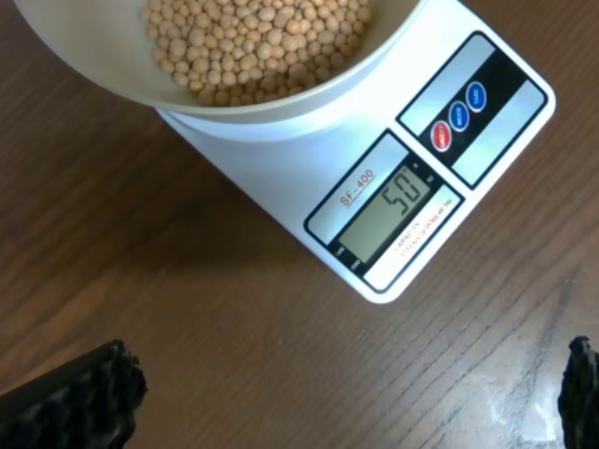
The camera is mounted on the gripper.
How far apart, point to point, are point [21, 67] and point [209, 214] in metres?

roughly 0.142 m

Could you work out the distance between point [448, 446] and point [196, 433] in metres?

Around 0.135 m.

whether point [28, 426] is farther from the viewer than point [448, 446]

No.

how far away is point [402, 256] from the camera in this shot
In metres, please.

Roughly 0.233 m.

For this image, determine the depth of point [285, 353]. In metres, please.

Maybe 0.250 m.

